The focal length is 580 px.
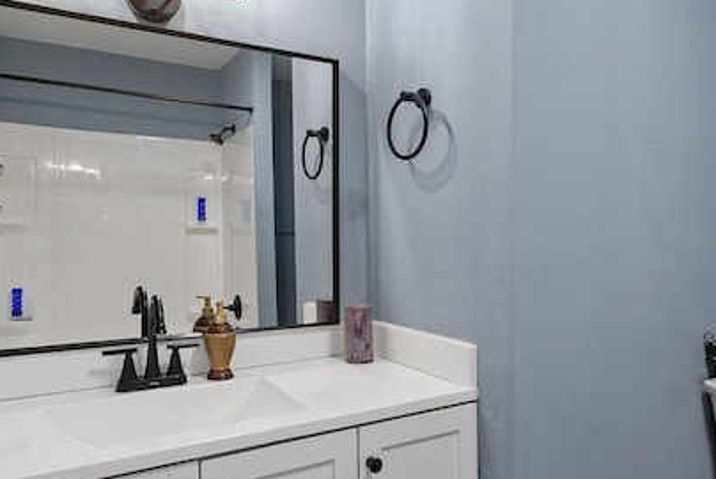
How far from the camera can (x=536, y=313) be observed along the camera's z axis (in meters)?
1.36

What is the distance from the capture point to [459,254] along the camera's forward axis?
1503 millimetres

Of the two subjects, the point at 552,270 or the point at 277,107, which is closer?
the point at 552,270

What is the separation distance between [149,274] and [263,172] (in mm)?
436

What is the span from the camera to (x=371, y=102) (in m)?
1.88

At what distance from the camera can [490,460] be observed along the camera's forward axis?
4.70ft

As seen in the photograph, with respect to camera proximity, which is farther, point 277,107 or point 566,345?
point 277,107

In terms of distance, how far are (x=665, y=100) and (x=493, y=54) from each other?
0.56 metres

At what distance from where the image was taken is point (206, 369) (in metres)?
1.61

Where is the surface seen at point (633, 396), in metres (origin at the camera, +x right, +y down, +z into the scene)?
(0.72, 0.41, 1.55)

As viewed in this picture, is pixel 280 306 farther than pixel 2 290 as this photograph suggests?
Yes

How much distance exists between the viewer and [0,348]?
1.37 m

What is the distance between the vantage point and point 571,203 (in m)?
1.42

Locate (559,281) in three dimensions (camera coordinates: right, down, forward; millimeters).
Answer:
(479, 98, 1399)

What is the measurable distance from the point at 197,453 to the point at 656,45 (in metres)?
1.52

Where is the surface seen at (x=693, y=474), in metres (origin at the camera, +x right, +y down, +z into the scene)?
(0.95, 0.66, 1.68)

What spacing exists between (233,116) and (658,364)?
53.7 inches

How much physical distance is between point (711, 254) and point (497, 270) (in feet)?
2.55

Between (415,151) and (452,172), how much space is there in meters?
0.17

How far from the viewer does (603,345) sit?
1.49 m

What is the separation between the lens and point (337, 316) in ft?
6.04
